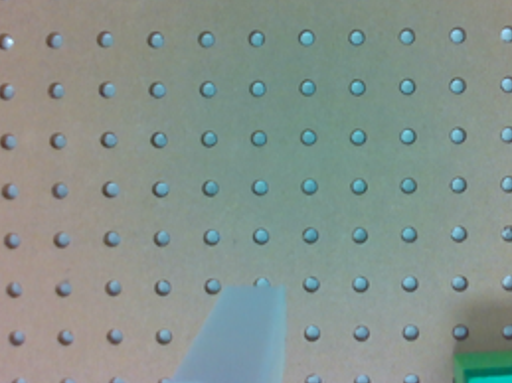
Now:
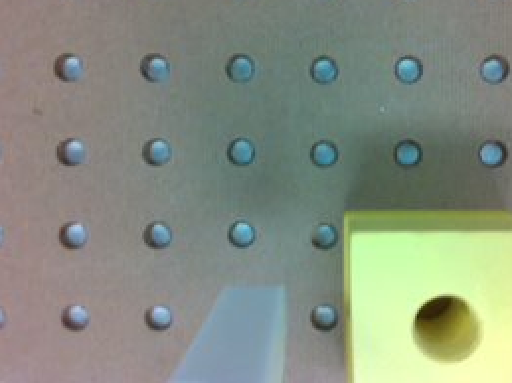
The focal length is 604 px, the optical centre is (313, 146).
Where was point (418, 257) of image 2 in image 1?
out of view
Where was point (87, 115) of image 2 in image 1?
out of view
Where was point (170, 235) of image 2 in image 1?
out of view
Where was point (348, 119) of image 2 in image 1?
out of view
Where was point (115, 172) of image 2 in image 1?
out of view
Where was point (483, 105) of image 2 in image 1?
out of view
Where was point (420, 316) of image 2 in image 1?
out of view
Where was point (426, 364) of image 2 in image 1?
out of view
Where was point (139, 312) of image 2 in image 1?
out of view
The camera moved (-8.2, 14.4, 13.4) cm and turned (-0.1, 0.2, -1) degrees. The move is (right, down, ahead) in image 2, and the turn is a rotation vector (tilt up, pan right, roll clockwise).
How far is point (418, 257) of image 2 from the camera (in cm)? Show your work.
In image 1: out of view, so can't triangulate
Depth ≈ 15.3 cm
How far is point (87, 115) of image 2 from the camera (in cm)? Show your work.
In image 1: out of view, so can't triangulate
Depth ≈ 18.2 cm
